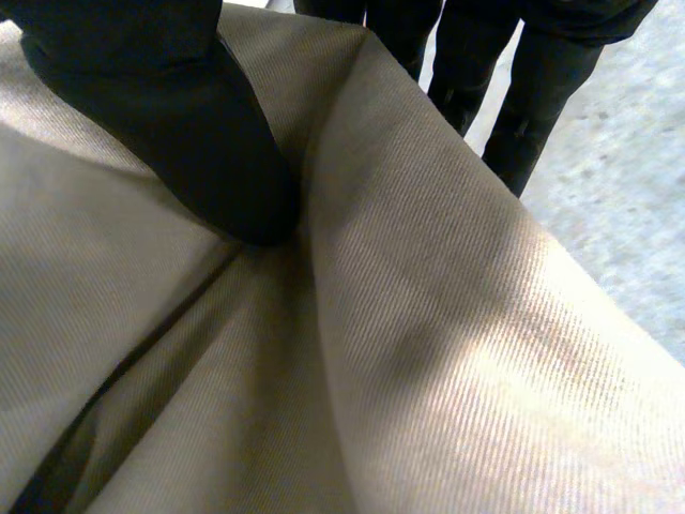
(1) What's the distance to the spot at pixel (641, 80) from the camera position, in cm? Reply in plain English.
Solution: The depth is 53.3 cm.
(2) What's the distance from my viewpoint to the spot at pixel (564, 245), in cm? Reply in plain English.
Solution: It's about 57.9 cm away.
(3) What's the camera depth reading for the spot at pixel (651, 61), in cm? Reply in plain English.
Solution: Around 52.8 cm.
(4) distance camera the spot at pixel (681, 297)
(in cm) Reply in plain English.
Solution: Roughly 51.5 cm from the viewpoint.
